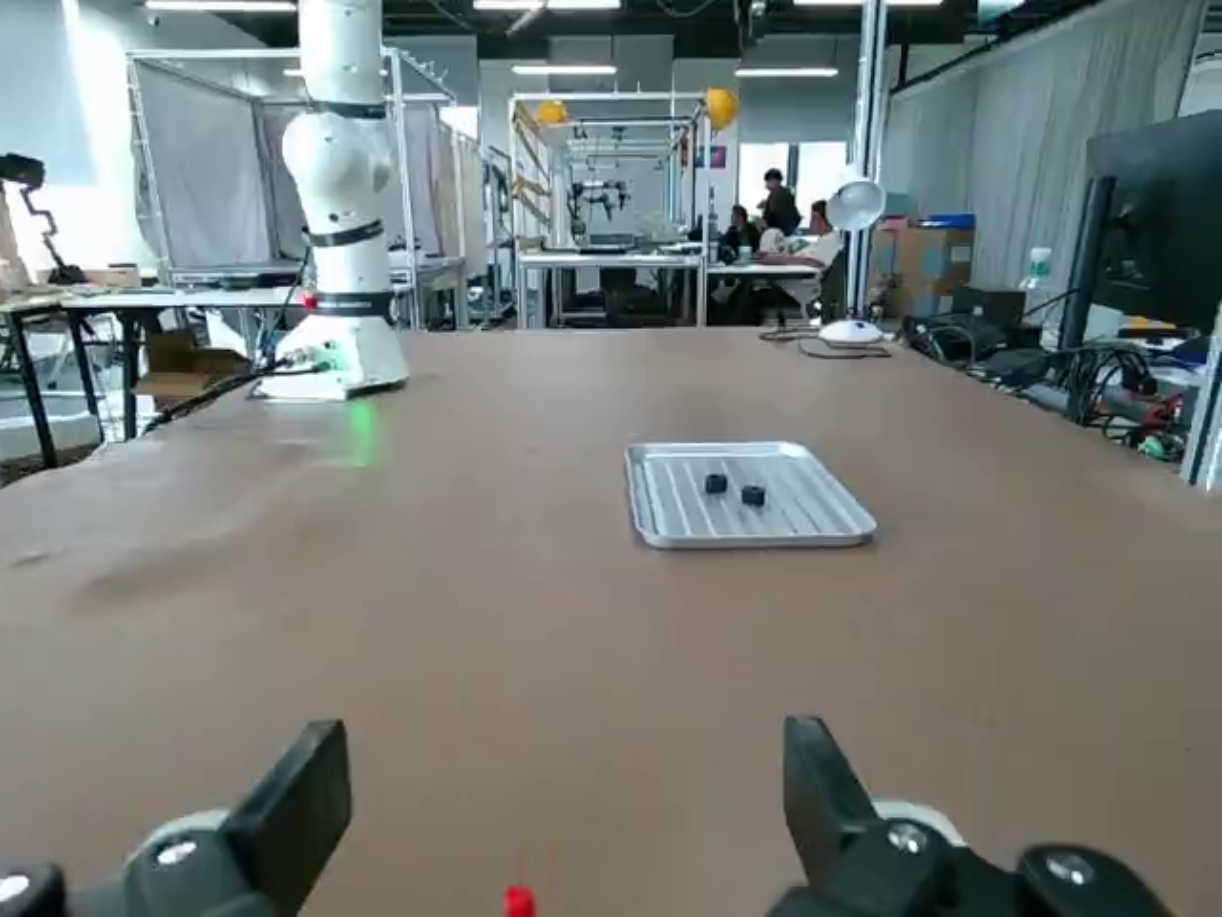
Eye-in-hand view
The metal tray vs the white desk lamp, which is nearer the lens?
the metal tray
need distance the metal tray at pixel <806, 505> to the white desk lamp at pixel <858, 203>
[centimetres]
102.5cm
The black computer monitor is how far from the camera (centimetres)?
124.7cm
